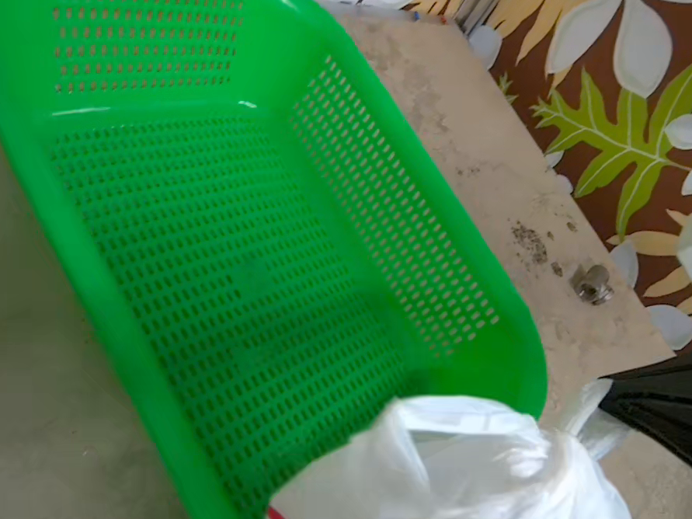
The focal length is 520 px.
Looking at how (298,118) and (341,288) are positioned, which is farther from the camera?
(298,118)

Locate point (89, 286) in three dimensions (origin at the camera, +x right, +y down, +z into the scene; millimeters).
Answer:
(-111, 12, 242)

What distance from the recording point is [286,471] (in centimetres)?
33.6

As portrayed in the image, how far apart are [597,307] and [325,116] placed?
39.7 centimetres

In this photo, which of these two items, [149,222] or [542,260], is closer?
[149,222]

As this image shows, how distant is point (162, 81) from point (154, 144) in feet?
0.16

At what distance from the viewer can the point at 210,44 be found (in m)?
0.43

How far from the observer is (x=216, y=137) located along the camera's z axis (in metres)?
0.45

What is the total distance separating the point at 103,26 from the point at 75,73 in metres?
0.04

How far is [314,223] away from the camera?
1.489ft

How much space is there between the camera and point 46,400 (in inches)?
11.74

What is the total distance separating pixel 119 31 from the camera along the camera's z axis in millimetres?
382

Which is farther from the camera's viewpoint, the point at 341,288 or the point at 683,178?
the point at 683,178

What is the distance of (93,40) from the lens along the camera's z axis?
37.4 cm

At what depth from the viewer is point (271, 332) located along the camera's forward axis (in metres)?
0.38

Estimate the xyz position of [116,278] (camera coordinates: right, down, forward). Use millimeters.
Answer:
(-144, 13, 349)

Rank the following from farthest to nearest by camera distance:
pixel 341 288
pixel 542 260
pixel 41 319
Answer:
pixel 542 260 > pixel 341 288 > pixel 41 319

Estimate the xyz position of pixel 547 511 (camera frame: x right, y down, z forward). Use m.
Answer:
(0.040, 0.047, 0.096)

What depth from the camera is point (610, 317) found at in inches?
24.19

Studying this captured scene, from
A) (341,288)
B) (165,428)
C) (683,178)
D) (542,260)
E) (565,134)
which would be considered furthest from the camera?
(565,134)

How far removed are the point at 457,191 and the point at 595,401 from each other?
35.2 centimetres

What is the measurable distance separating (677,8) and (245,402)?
27.01 inches

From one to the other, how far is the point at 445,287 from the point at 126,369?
9.86 inches
